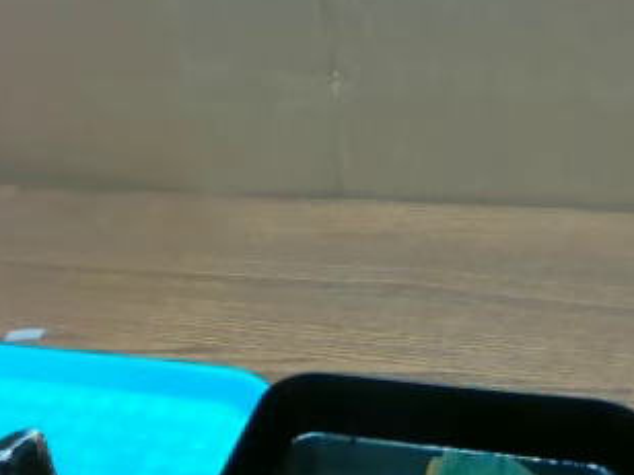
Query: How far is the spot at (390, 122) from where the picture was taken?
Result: Approximately 61.5 cm.
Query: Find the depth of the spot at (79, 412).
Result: Approximately 40.0 cm.
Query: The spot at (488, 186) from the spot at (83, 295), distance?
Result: Approximately 36.5 cm.
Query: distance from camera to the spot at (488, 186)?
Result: Approximately 61.9 cm.
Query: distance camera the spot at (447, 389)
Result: Approximately 32.6 cm.
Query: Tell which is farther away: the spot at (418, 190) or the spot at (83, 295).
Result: The spot at (418, 190).
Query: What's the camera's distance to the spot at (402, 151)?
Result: Approximately 62.6 cm.
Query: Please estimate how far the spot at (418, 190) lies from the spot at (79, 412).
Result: Approximately 36.9 cm.
